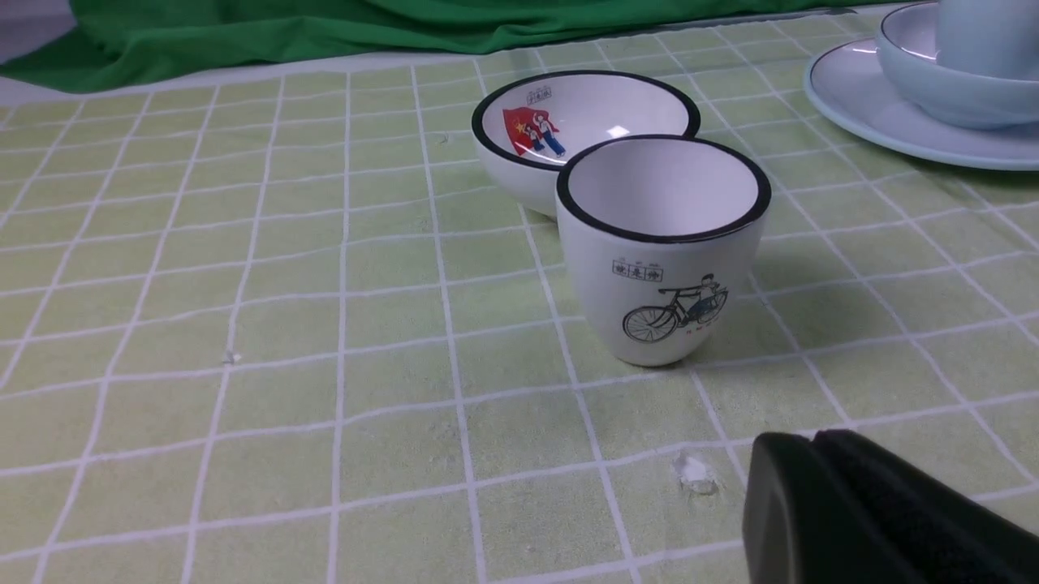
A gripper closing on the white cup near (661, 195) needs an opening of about 7.0 cm.
